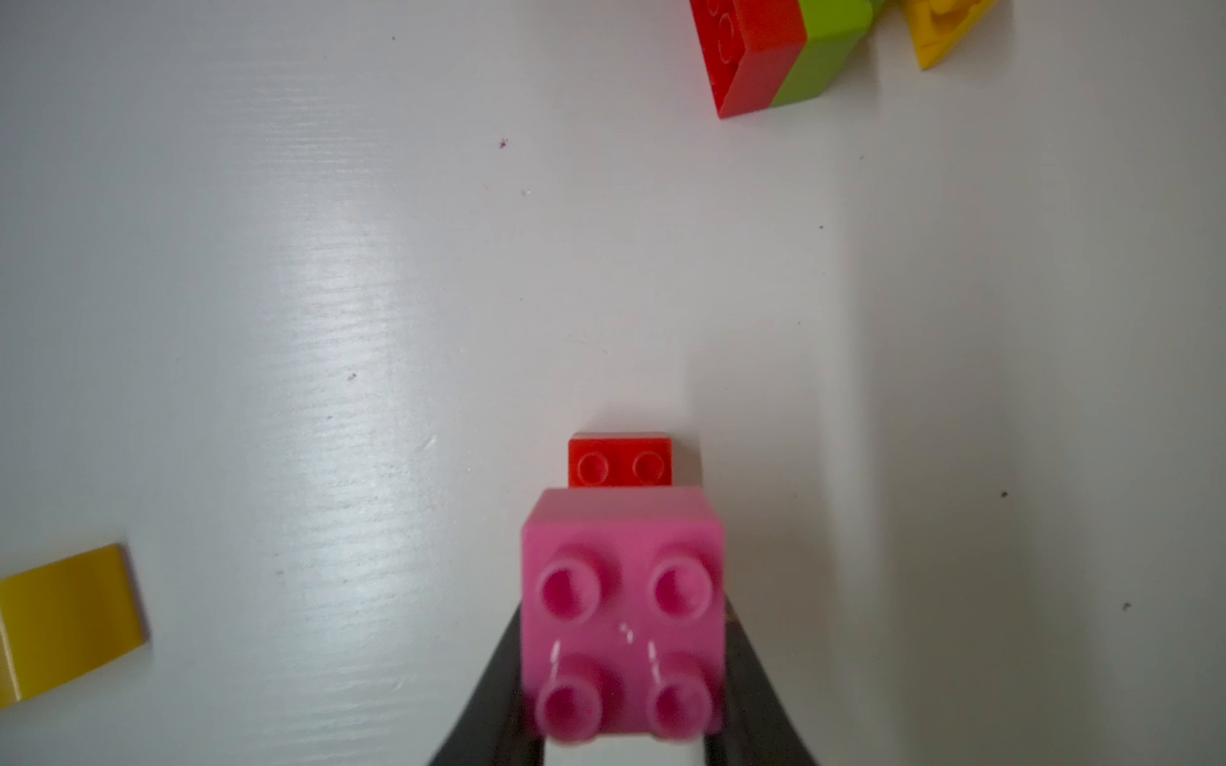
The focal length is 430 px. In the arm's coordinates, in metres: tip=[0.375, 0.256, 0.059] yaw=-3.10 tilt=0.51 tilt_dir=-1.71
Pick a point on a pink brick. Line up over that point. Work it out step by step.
Pink brick: pixel (620, 610)
Going straight down, the gripper lands at: (620, 623)
Error right in the image: about -0.002 m
Error up in the image: about 0.013 m
Image right, in the arm's axes = (cos(yaw), sin(yaw)) = (cos(-3.10), sin(-3.10)) = (-0.999, -0.042)
Image up, in the arm's axes = (-sin(yaw), cos(yaw)) = (0.042, -0.999)
Move = error right * image right + error up * image up = -0.002 * (-0.999, -0.042) + 0.013 * (0.042, -0.999) = (0.003, -0.013) m
Target = tip + move = (0.375, 0.256) + (0.003, -0.013) = (0.378, 0.243) m
Length of the move = sqrt(0.003^2 + (-0.013)^2) = 0.013 m
Already lined up (within 0.02 m)? 0.013 < 0.02, so yes
